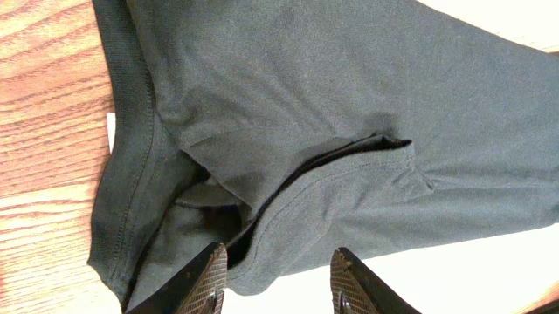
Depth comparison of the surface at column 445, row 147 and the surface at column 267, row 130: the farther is the surface at column 445, row 147.
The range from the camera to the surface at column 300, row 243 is twenty centimetres.
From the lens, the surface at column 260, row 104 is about eighteen centimetres away.
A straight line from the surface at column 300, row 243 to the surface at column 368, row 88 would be twelve centimetres long.
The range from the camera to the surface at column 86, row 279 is nineteen centimetres.
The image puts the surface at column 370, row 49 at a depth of nineteen centimetres.
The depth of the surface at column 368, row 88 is twenty centimetres.
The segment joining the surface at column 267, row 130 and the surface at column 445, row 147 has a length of fifteen centimetres.
